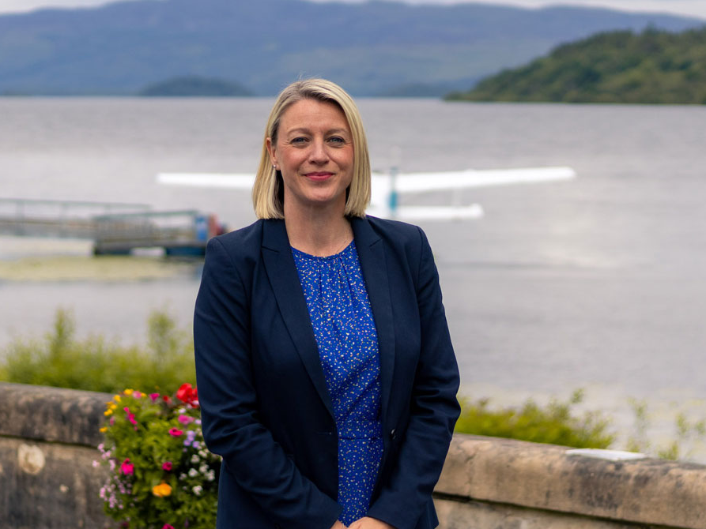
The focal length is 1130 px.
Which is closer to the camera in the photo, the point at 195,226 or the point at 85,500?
the point at 85,500

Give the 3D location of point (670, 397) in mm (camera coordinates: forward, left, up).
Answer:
(27146, -7576, -3183)

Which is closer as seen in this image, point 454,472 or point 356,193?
point 356,193

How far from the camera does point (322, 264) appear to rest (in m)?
2.58

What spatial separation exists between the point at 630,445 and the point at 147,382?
299 centimetres

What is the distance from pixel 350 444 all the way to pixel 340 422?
54 mm

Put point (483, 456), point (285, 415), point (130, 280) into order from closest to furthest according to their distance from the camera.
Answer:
1. point (285, 415)
2. point (483, 456)
3. point (130, 280)

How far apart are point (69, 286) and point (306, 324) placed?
47.4 meters

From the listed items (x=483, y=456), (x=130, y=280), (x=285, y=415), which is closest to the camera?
(x=285, y=415)

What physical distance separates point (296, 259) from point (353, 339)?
24cm

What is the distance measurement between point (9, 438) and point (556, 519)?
6.88ft

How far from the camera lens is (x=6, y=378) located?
809 centimetres

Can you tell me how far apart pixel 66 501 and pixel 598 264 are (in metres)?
54.8

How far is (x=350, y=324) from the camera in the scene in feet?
8.19

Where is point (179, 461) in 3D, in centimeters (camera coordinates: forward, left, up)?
(369, 56, -64)

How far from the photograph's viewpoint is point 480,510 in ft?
12.1

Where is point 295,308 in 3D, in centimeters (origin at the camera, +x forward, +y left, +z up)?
(247, 13, -10)

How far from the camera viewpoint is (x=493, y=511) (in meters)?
3.67

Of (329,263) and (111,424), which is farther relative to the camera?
(111,424)

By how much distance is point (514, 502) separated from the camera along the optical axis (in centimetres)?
361

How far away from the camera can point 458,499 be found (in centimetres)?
371

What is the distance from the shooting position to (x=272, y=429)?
8.06 ft

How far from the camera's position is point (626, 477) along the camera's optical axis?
11.3 ft
